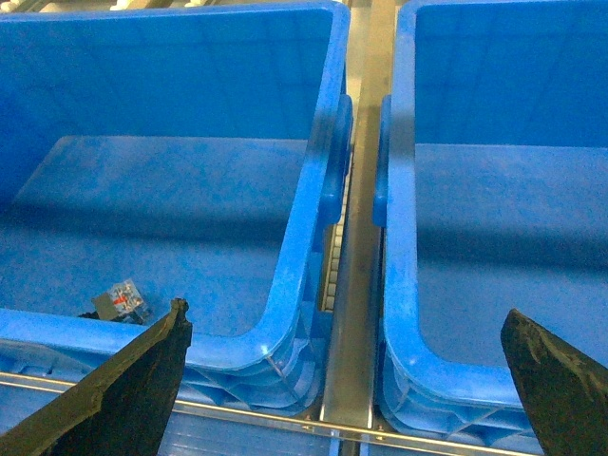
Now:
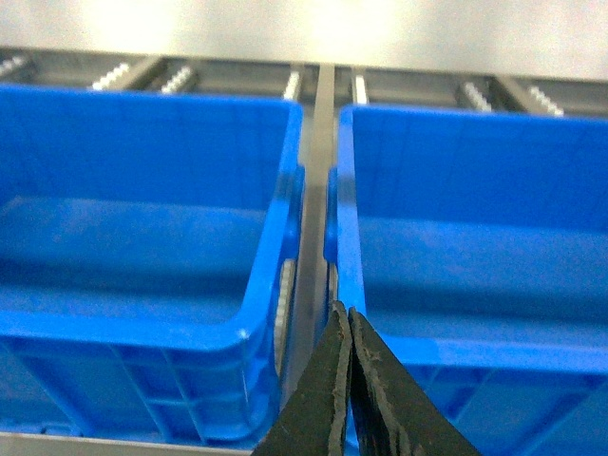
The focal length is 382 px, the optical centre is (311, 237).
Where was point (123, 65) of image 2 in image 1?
out of view
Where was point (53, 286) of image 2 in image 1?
[104, 233]
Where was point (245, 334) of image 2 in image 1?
[267, 350]
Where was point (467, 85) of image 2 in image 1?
out of view
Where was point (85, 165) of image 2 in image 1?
[117, 100]
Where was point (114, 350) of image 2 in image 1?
hidden
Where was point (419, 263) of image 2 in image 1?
[495, 201]
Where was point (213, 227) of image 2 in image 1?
[256, 163]
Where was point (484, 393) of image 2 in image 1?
hidden
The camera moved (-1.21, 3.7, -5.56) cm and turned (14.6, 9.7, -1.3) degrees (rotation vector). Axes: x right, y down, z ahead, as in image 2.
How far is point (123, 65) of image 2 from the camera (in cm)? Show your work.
Same point in image 1: out of view, so can't triangulate
Depth: about 97.4 cm
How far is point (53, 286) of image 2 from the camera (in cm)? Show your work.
Same point in image 1: (104, 233)
Lens distortion: small
With the camera's turn undone = (104, 233) rotated by (-14.6, -9.7, 1.3) degrees = (1, 332)
Disparity in x = 1 - 53 = -52 px
Pixels from centre = 1 - 311 = -310 px
Depth = (focal length * move right - pixels from centre * move ahead) / disparity = (382 * (-1.21) - (-310) * (-5.56)) / (-52) = (-462.22 - 1723.6) / (-52) = -2185.82 / (-52) = 42.0 cm
